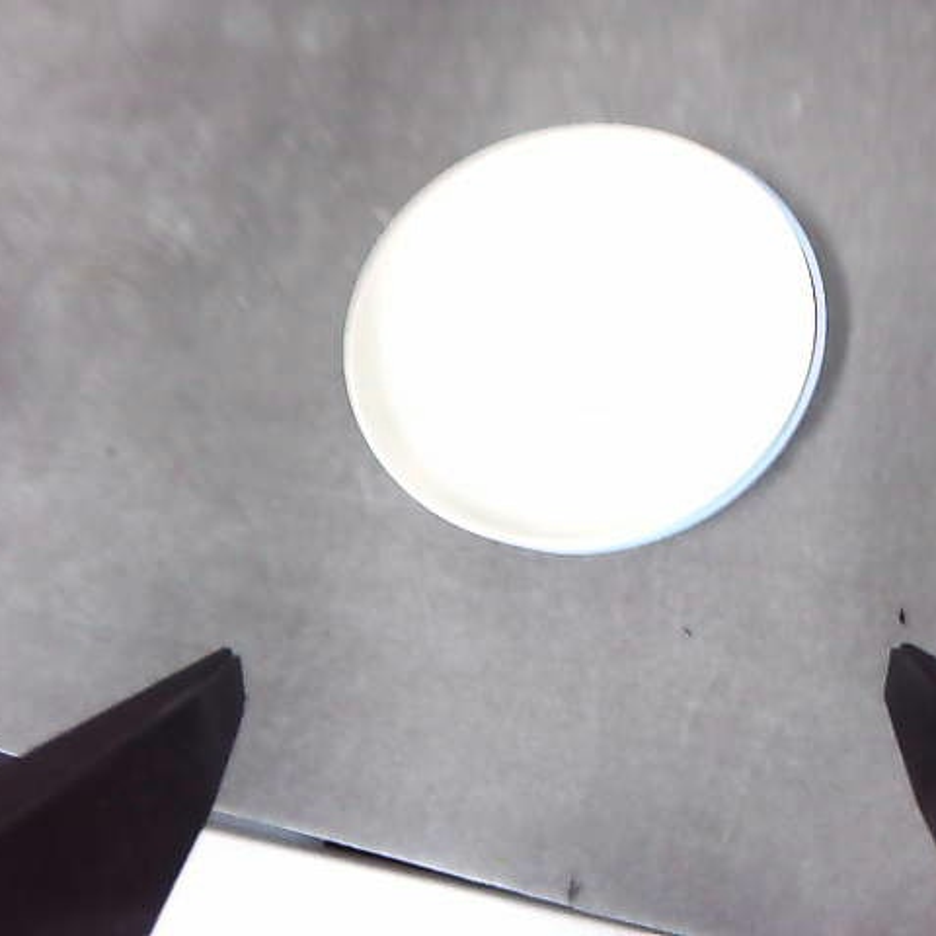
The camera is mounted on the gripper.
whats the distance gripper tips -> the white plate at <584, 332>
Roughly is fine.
Roughly 30 cm.
